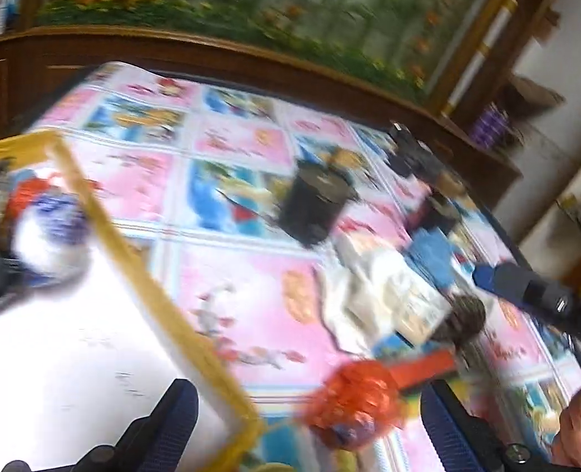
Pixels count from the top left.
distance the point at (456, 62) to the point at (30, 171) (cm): 164.2
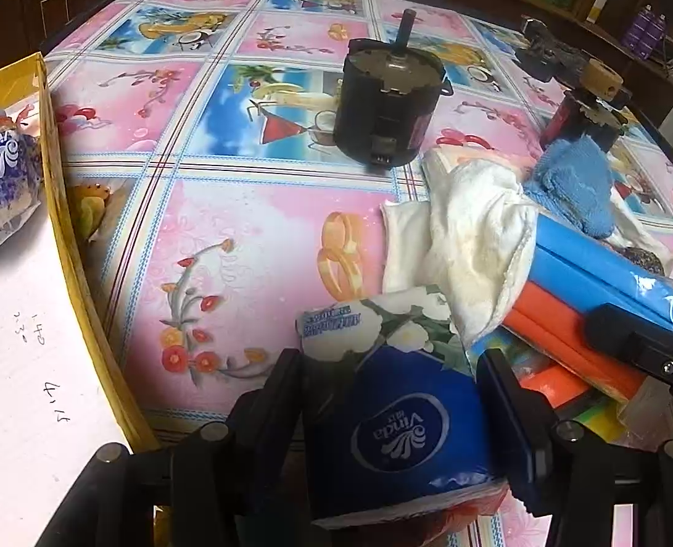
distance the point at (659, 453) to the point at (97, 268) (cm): 22.0
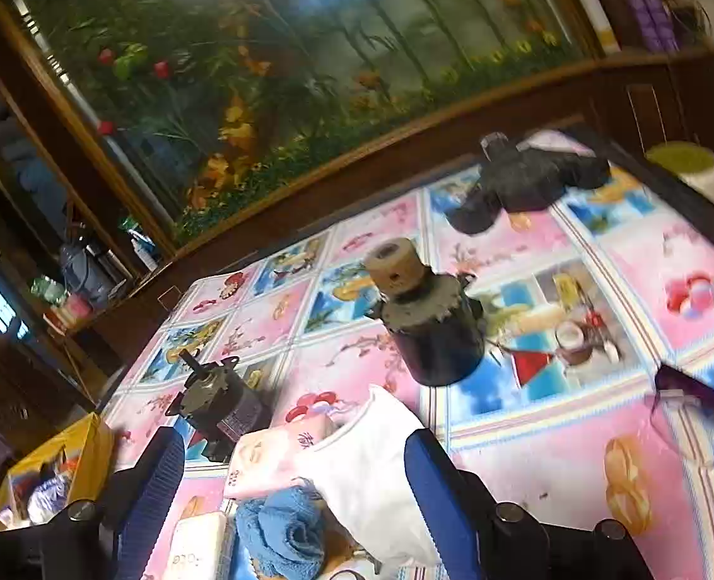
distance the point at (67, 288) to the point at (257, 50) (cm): 158.9
